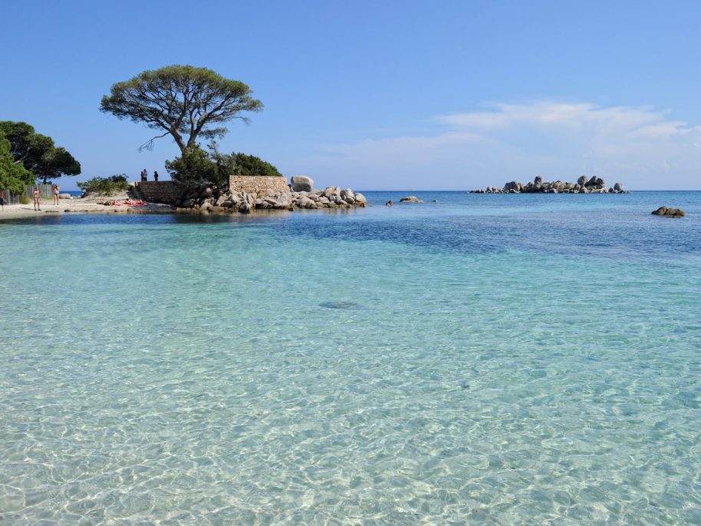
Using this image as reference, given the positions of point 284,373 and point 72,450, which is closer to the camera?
point 72,450

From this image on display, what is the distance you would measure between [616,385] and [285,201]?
4588cm

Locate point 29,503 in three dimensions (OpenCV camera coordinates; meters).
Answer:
(-2.19, 1.64, 3.85)

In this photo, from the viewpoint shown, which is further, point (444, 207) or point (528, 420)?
point (444, 207)

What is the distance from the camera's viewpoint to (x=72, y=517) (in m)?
3.70

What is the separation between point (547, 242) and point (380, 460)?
21147mm

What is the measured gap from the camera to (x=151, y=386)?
6139mm

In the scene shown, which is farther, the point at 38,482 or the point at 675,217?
the point at 675,217

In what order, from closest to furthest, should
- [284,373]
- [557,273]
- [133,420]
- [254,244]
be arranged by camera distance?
[133,420] < [284,373] < [557,273] < [254,244]

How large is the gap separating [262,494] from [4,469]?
6.65ft

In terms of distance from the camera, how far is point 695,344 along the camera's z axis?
789 cm

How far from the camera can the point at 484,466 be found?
445 centimetres

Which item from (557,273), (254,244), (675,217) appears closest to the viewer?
(557,273)

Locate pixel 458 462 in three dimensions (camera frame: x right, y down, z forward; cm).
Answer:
(86, 159, 452)

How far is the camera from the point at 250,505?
3889 millimetres

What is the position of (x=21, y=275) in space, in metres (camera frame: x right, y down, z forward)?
(-8.15, 0.31, 13.94)

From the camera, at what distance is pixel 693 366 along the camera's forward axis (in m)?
6.92

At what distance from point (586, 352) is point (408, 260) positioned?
10.3m

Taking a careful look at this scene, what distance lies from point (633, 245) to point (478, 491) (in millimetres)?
21007

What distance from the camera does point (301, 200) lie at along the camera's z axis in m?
53.1

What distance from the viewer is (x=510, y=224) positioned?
36.3 metres

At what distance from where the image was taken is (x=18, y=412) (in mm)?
5377

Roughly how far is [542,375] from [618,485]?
2426mm
